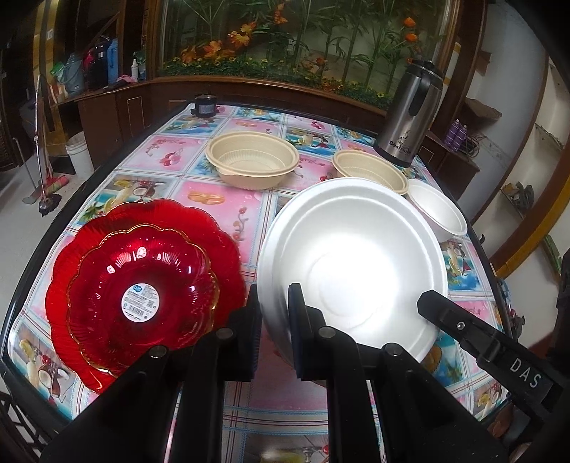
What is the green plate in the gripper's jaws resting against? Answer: The plate is white, not green.
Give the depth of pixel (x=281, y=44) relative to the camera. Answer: 924 mm
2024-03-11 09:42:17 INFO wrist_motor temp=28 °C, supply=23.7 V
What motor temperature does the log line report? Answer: The log reports a motor temperature of 28 °C.
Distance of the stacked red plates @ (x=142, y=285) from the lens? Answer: 192 mm
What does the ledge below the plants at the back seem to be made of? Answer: It seems to be made of wood.
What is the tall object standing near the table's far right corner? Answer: A silver flask or jug with a black top
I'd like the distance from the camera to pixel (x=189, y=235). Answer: 216 mm
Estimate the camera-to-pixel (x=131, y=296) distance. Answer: 182 mm
